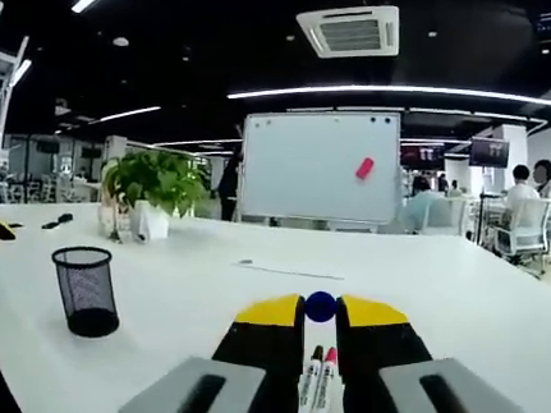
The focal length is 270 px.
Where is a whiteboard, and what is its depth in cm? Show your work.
Location: (303, 157)
Endpoints: (241, 165), (397, 168)
Apparent size = √((397 - 241)² + (168 - 165)²) = 156 px
True size ≈ 90.2 cm
Depth = focal length × true size / apparent size = 270 × 90.2 / 156 = 156.1 cm
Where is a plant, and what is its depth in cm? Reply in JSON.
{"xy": [160, 177], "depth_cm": 72.9}
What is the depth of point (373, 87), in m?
4.08
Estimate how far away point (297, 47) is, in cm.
311.6
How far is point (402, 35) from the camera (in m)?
2.68
